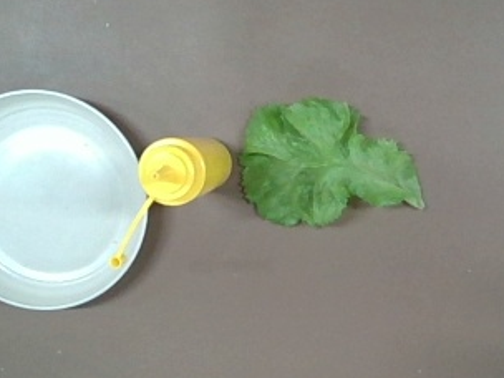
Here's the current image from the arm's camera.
the lettuce width (real): 14.4 cm
